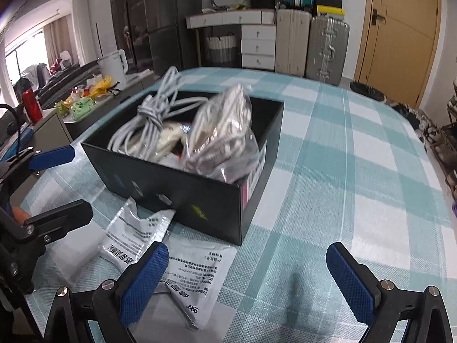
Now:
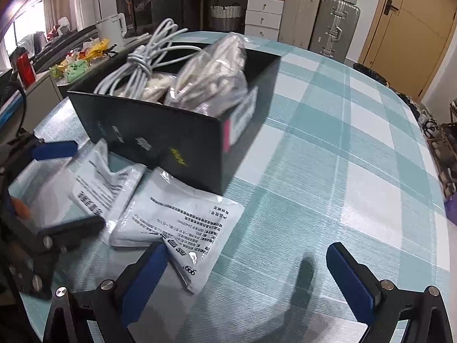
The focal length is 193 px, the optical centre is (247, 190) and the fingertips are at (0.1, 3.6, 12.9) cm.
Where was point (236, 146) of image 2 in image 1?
[252, 198]
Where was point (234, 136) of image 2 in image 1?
[250, 192]
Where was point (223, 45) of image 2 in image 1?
[229, 100]
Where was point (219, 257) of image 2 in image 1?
[244, 298]
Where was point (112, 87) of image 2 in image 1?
[126, 139]
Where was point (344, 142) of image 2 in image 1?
[349, 174]
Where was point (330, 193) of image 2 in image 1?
[339, 229]
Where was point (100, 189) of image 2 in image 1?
[131, 240]
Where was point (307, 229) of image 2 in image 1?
[320, 265]
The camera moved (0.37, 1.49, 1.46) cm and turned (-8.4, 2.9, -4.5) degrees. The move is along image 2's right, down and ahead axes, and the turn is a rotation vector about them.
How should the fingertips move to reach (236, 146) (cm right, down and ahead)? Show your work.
Match in image 1: (252, 198)
Lens distortion: small
Corrected for the turn = (252, 198) rotated by (8.4, -2.9, 4.5) degrees = (243, 170)
Disparity in y = 170 - 146 = 24 px
Pixels from centre = 170 - 190 = -20 px
Depth = (focal length * move down - pixels from centre * move ahead) / disparity = (193 * 1.49 - (-20) * 1.46) / 24 = (287.57 - (-29.2)) / 24 = 316.77 / 24 = 13.2 cm
Right of the camera = (x - centre x) * depth / focal length = (236 - 247) * 13.2 / 193 = -0.8 cm
Down from the camera = (y - centre y) * depth / focal length = (146 - 190) * 13.2 / 193 = -3.0 cm
From the fingertips = (right, down, depth) - fingertips = (-0.8, -3.0, 13.2) - (0.1, 3.6, 12.9) = (-0.9, -6.6, 0.3) cm
Between the fingers? no
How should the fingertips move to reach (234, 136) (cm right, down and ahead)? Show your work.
Match in image 1: (250, 192)
Lens distortion: small
Corrected for the turn = (250, 192) rotated by (8.4, -2.9, 4.5) degrees = (241, 163)
Disparity in y = 163 - 136 = 27 px
Pixels from centre = 163 - 190 = -27 px
Depth = (focal length * move down - pixels from centre * move ahead) / disparity = (193 * 1.49 - (-27) * 1.46) / 27 = (287.57 - (-39.42)) / 27 = 326.99 / 27 = 12.1 cm
Right of the camera = (x - centre x) * depth / focal length = (234 - 247) * 12.1 / 193 = -0.8 cm
Down from the camera = (y - centre y) * depth / focal length = (136 - 190) * 12.1 / 193 = -3.4 cm
From the fingertips = (right, down, depth) - fingertips = (-0.8, -3.4, 12.1) - (0.1, 3.6, 12.9) = (-0.9, -7.0, -0.8) cm
Between the fingers? no
